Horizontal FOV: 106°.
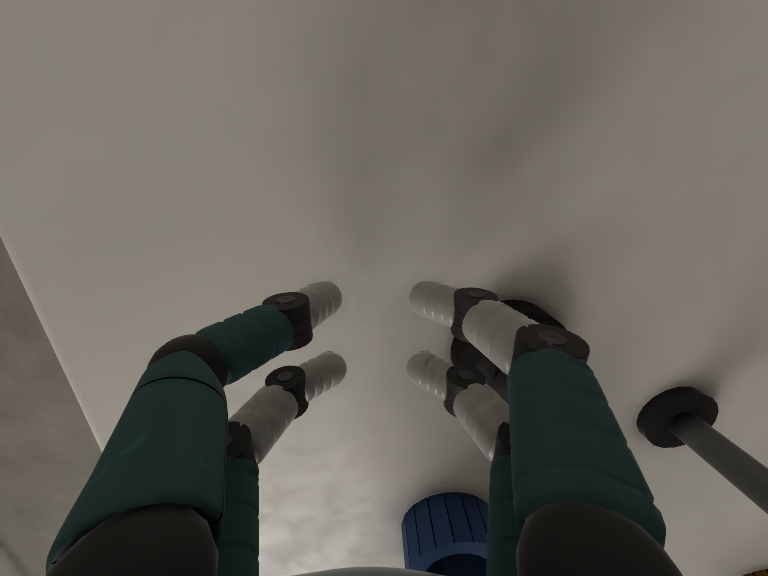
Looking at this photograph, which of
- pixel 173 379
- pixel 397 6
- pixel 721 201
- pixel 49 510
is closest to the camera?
pixel 173 379

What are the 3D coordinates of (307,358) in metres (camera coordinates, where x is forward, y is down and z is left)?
(0.186, 0.045, 0.049)

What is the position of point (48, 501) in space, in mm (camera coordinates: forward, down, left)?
(1321, 977, 1535)

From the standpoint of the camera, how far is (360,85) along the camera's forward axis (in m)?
0.133

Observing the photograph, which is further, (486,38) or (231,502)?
(486,38)

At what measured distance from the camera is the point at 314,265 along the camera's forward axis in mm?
164

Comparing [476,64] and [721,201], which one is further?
[721,201]

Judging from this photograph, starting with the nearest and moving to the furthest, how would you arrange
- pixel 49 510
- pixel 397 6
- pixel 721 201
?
1. pixel 397 6
2. pixel 721 201
3. pixel 49 510

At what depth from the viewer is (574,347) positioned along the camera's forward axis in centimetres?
7.4

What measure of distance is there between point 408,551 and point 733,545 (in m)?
0.341

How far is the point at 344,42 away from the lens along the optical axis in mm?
127

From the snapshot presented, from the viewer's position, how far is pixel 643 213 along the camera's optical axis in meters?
0.161

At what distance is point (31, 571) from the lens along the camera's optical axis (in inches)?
59.15

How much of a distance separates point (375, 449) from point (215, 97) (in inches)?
9.35

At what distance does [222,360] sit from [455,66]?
153 millimetres

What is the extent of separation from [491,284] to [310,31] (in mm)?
153

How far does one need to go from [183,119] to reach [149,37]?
31 mm

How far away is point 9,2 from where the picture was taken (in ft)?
0.386

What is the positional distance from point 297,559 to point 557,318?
12.16 inches

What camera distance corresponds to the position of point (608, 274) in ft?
0.571

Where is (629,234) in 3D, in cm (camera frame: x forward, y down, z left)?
(16.5, -3.1, -14.1)

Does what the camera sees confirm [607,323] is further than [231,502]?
Yes

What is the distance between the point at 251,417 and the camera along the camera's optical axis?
10.0 centimetres
